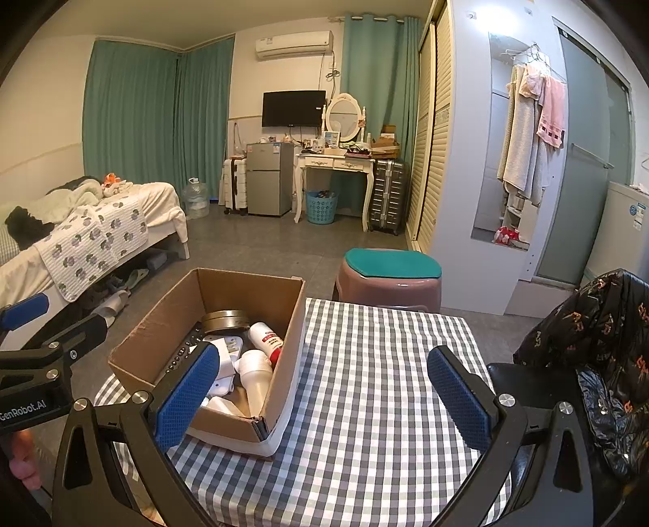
**What's the distance between the checked table near (365, 365) and the spot at pixel (526, 349) (cm)? Number only.**
56.3

**Roughly how much farther back than the spot at pixel (433, 183) is the spot at pixel (329, 121) (cm)? Number only.**
75.0

**Let me know how far beyond the spot at pixel (325, 384) the spot at pixel (526, 349) sits along the viewing direction. Report lengths in cm. Number only.**
20.3

**does the camera sit more than 20 centimetres from the checked table near (365, 365)**
Yes.

**What depth does the camera see the spot at pixel (441, 308) at (cm)? Number only.**
136.0

**What's the depth of the spot at pixel (414, 330) in this frame (cm)? Number only.**
42.7

